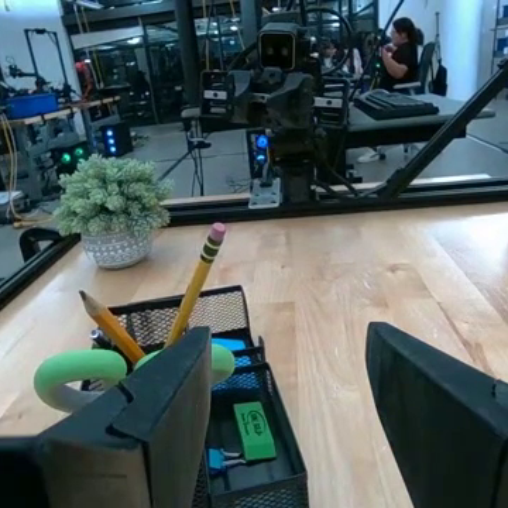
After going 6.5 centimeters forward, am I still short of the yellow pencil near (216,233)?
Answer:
yes
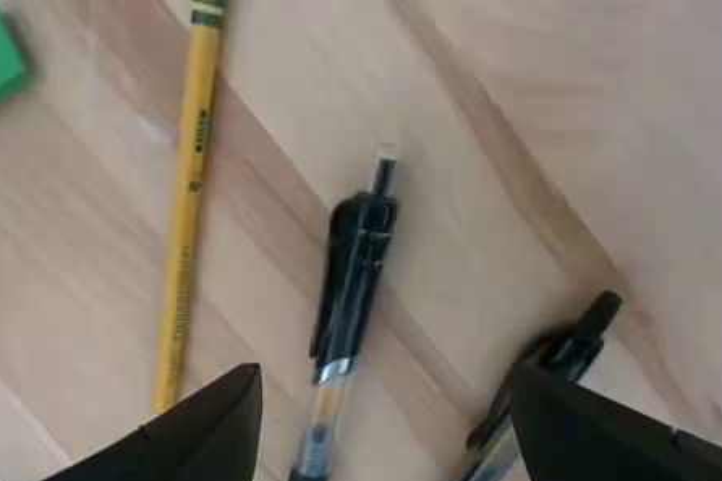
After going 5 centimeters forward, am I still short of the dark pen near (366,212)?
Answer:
no
